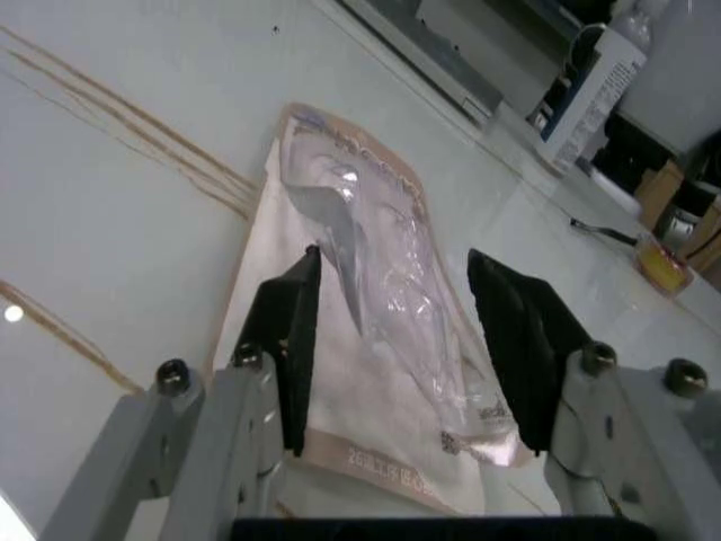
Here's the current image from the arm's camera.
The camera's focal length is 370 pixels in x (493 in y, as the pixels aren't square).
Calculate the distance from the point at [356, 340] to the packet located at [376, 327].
14 mm.
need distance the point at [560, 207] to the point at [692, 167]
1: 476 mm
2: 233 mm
1: 476 mm
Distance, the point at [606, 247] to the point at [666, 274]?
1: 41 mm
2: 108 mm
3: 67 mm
3: 67 mm
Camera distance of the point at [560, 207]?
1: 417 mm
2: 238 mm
1: 417 mm
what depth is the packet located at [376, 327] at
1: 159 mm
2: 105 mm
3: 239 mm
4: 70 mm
1: 159 mm
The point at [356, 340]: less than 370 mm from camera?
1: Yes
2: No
1: Yes
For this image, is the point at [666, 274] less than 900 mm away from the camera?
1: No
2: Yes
2: Yes
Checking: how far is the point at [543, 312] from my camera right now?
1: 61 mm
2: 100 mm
2: 100 mm
